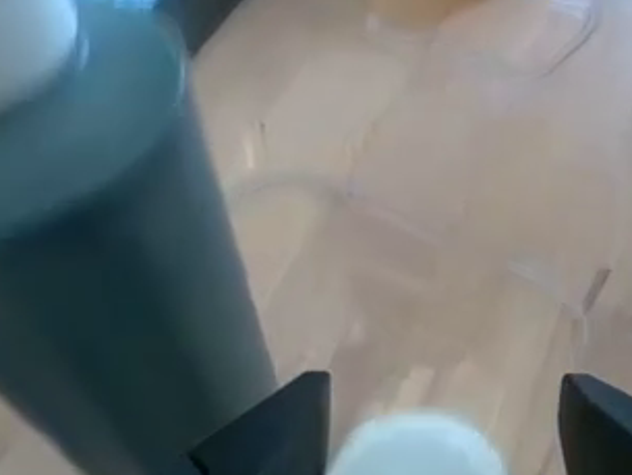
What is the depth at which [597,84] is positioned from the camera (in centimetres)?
29.5

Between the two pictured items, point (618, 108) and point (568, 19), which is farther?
point (568, 19)

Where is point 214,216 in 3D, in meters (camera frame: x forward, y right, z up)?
(0.107, -0.015, 0.003)

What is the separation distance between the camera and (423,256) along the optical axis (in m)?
0.241

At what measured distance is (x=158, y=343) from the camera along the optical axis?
10.5 centimetres

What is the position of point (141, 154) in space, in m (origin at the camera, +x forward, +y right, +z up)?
(0.086, -0.021, 0.010)

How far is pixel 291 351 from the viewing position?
22.1 centimetres

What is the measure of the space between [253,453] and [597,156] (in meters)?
0.236

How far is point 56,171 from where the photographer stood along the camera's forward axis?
0.260ft

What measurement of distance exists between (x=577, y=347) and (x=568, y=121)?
0.367 feet

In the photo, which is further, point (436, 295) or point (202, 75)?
point (202, 75)

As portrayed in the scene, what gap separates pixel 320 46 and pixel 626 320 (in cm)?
18.9

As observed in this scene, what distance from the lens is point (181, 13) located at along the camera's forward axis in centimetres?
33.1

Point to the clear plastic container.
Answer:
[622,175]

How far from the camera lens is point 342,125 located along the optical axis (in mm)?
288

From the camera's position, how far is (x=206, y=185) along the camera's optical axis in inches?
4.07

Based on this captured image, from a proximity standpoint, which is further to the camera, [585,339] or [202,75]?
[202,75]

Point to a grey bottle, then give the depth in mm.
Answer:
(23,216), 78 mm

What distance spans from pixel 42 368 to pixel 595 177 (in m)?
0.225
